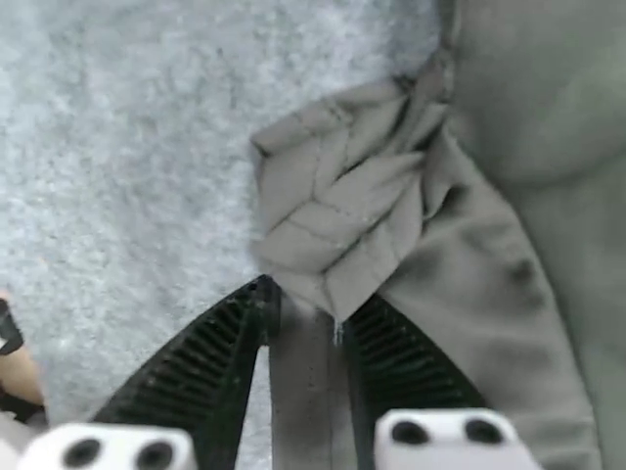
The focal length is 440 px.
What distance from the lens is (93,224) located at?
4.72 inches

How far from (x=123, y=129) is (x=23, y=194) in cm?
3.7

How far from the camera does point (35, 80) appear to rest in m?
0.101

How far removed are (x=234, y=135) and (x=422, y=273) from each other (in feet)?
0.184

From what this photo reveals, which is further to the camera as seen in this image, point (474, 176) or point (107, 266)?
point (107, 266)

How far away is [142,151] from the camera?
0.107 metres

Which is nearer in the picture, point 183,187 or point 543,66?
point 543,66

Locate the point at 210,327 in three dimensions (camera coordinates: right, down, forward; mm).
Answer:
(-23, 23, 105)

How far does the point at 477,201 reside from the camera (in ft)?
0.324

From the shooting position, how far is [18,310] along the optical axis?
0.459ft

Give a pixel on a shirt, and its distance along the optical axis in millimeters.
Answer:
[343,215], 101 millimeters

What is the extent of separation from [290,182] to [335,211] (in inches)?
0.49

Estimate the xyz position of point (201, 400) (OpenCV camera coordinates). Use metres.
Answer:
(-0.021, 0.033, 0.086)

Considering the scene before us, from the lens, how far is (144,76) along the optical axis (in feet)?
0.322

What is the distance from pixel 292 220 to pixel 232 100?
0.030 metres

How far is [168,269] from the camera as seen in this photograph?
0.124 metres

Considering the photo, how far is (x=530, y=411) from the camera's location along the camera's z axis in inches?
4.54
